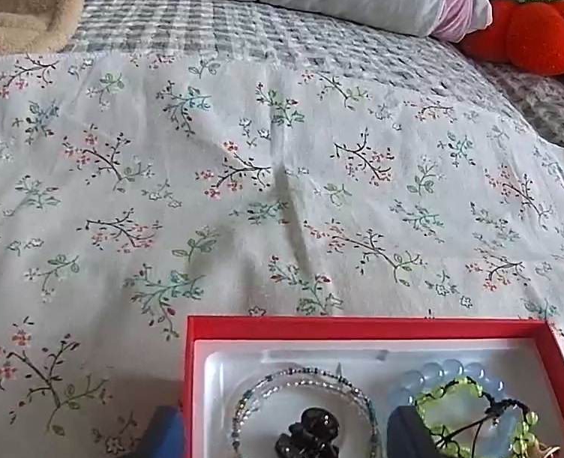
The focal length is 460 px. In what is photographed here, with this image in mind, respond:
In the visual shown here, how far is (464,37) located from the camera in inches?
27.97

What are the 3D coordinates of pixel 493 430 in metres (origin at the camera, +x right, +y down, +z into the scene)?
(0.089, 0.082, 0.165)

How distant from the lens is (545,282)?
0.31 m

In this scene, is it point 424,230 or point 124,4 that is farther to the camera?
point 124,4

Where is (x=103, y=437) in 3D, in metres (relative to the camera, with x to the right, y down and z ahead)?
(-0.081, 0.091, 0.181)

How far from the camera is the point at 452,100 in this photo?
45.5 cm

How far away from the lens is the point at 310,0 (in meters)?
0.62

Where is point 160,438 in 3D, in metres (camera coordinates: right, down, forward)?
(-0.028, 0.046, 0.094)

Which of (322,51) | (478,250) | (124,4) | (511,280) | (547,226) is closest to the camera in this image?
(511,280)

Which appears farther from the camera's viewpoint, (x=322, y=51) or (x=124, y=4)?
(x=124, y=4)

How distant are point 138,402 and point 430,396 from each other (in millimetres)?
133

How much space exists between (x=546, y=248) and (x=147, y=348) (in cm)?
34.6

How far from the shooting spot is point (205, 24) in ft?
1.64

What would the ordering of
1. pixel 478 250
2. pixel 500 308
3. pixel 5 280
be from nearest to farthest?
pixel 5 280, pixel 500 308, pixel 478 250

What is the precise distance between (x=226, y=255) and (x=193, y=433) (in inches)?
5.25

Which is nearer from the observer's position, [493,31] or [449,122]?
[449,122]

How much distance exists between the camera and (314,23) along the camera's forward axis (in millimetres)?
620

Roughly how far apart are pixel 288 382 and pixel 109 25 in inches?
17.68

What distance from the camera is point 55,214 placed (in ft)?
0.97

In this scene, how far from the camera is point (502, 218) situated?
38.6cm

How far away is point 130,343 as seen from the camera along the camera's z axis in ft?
0.72

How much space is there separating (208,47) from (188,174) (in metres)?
0.15

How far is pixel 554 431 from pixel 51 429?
0.23m
